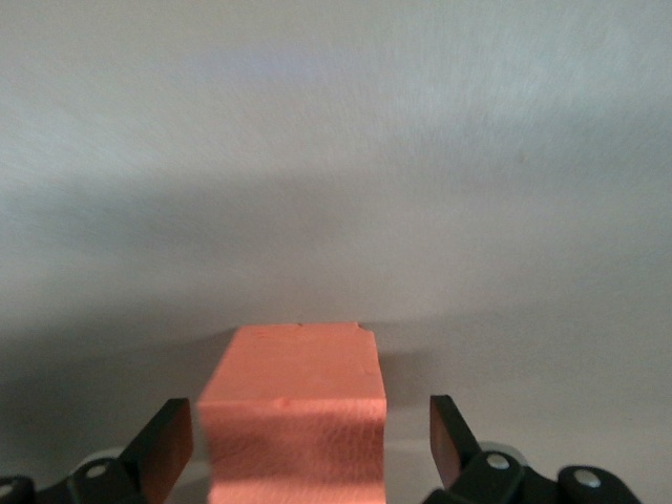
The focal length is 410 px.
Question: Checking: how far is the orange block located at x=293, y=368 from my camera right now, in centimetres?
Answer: From the lens, the orange block located at x=293, y=368 is about 14.6 cm away.

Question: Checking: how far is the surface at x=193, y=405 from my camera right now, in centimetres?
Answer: From the lens, the surface at x=193, y=405 is about 19.2 cm away.

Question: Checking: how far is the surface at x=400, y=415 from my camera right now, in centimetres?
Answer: From the lens, the surface at x=400, y=415 is about 19.6 cm away.

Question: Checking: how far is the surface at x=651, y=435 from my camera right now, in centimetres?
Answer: From the lens, the surface at x=651, y=435 is about 20.1 cm away.

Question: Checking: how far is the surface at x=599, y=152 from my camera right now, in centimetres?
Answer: From the lens, the surface at x=599, y=152 is about 16.6 cm away.

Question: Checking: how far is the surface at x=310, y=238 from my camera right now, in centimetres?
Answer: From the lens, the surface at x=310, y=238 is about 17.3 cm away.

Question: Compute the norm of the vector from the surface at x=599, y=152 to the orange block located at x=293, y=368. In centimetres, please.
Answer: As the crow flies, the surface at x=599, y=152 to the orange block located at x=293, y=368 is 15.0 cm.

